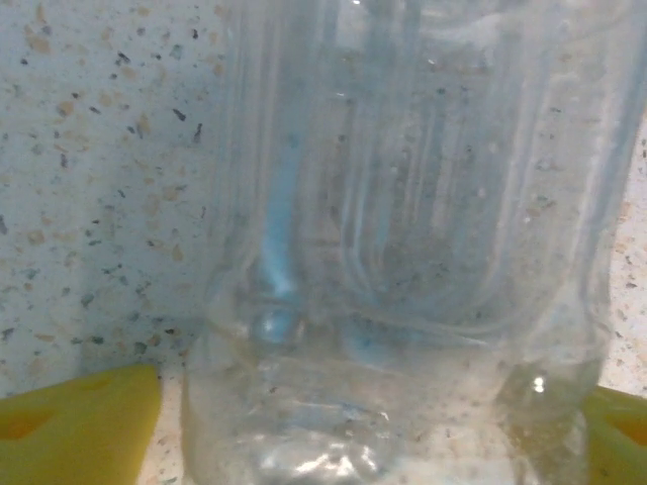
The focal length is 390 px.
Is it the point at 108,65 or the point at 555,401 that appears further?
the point at 108,65

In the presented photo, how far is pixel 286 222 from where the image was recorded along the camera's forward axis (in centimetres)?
9.9

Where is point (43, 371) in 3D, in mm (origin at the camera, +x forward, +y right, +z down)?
(92, -66, 31)

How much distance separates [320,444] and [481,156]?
0.088 m

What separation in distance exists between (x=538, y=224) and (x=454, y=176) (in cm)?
2.9

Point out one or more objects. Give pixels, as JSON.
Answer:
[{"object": "clear plastic bottle", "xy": [404, 254]}]

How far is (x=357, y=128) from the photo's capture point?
10.2 cm

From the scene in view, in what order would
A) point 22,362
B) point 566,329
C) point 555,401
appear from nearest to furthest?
point 555,401, point 22,362, point 566,329

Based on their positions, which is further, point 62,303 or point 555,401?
point 62,303

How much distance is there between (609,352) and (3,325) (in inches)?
6.33

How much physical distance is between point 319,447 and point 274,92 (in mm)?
92

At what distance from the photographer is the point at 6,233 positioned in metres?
0.091

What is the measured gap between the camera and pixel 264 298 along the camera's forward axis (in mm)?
99

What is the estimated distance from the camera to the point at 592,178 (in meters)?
0.113

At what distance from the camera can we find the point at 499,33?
4.26 inches

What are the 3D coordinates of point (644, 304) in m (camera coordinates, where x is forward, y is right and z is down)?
(0.116, 0.096, 0.019)

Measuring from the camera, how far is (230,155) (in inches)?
3.85

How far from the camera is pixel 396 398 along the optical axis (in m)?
0.104
